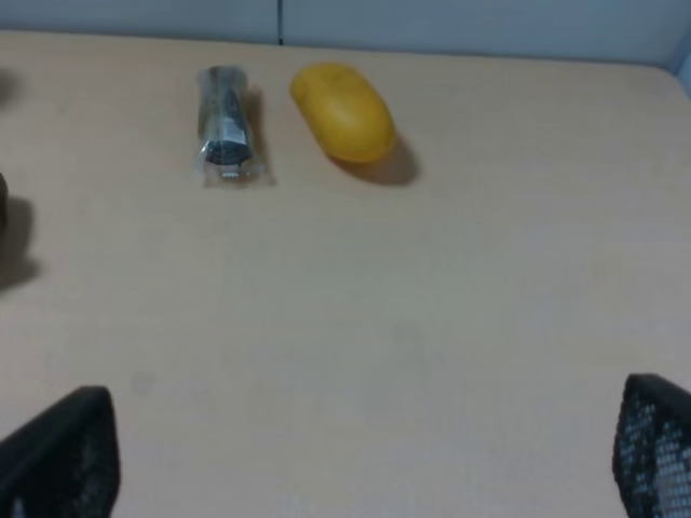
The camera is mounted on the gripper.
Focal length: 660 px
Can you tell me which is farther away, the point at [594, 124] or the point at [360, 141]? Comparing the point at [360, 141] and the point at [594, 124], the more distant object is the point at [594, 124].
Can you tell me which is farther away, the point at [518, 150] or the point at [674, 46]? Comparing the point at [674, 46] and the point at [518, 150], the more distant object is the point at [674, 46].
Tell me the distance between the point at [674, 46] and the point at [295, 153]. The vector from the point at [674, 46] to the point at [295, 153] has a length of 41.6 centimeters.
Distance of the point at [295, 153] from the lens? From where the picture was taken, the point at [295, 153] is about 56.3 centimeters away.
